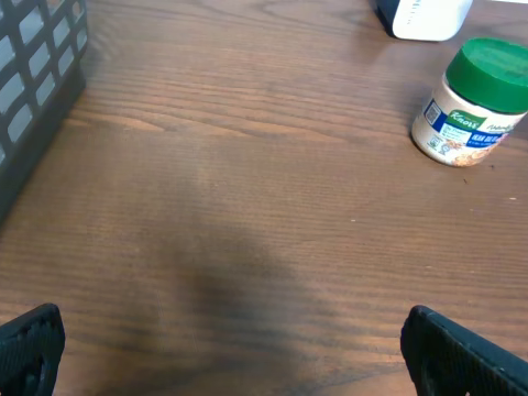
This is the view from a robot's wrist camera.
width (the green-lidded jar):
6.4cm
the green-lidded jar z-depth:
24.1cm
